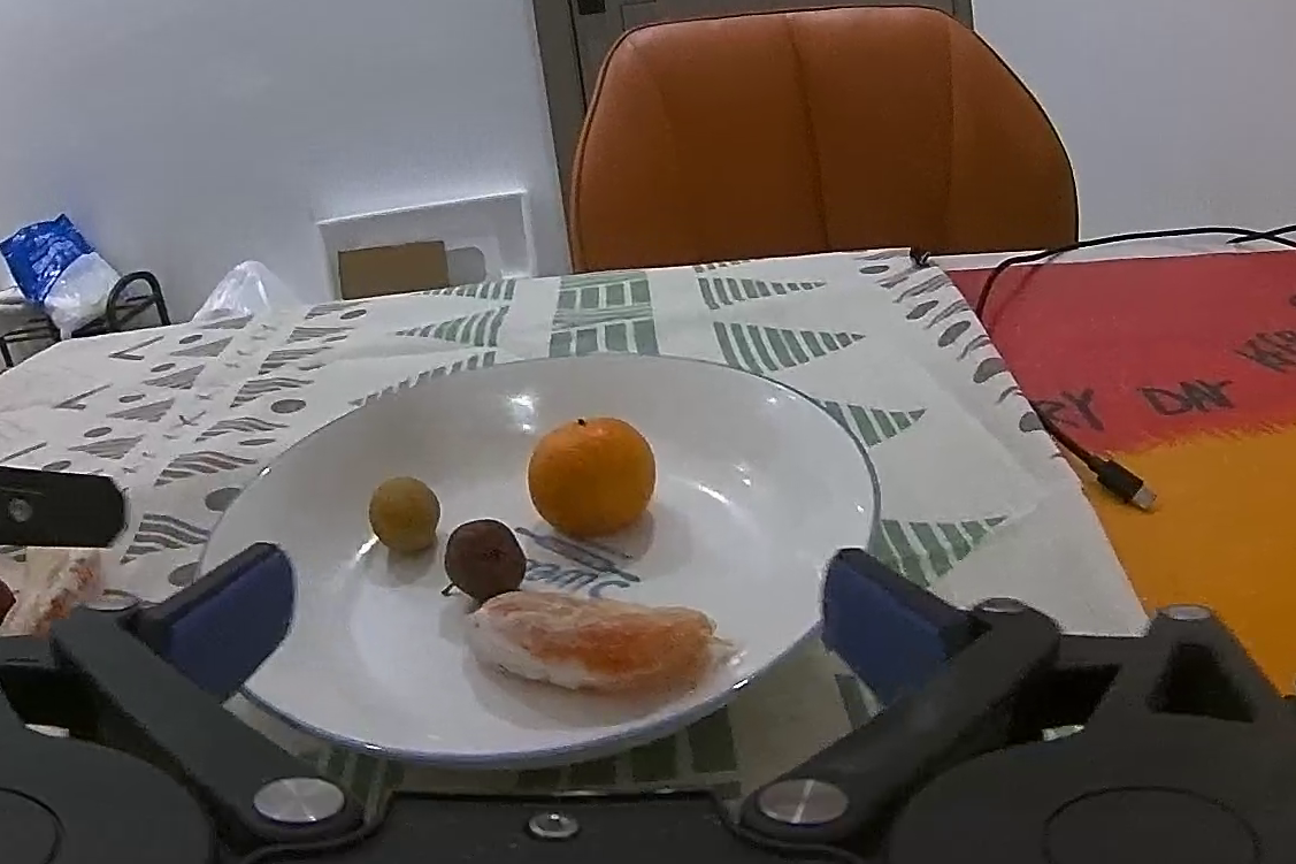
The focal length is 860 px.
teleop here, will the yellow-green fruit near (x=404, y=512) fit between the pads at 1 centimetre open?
no

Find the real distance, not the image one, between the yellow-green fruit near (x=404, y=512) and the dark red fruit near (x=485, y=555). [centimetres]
4

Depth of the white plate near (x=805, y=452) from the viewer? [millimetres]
268

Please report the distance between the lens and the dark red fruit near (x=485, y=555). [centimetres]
26

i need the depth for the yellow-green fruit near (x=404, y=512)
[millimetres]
287

